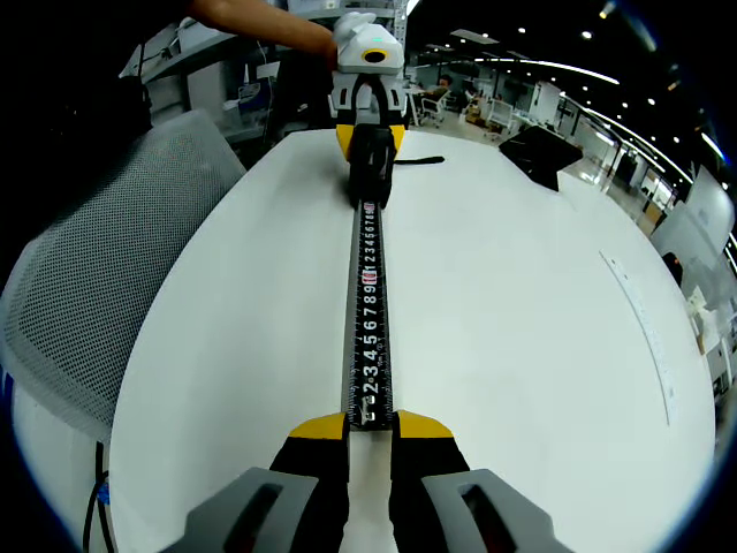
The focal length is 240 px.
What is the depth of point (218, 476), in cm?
9.0
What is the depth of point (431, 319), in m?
0.167
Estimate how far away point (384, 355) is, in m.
0.138
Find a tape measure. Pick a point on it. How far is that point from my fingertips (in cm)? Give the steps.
Where the fingertips would meet: at (377, 404), depth ≈ 12.5 cm
Tape measure: at (370, 373), depth ≈ 13.0 cm
Ahead = object depth - fingertip depth = 13.0 - 12.5 = 0.5 cm
Right of the fingertips ≈ -0.4 cm
Down from the fingertips ≈ -1.7 cm
Straight-line distance = √(ahead² + right² + down²) = √(0.5² + (-0.4)² + (-1.7)²) = 1.8 cm
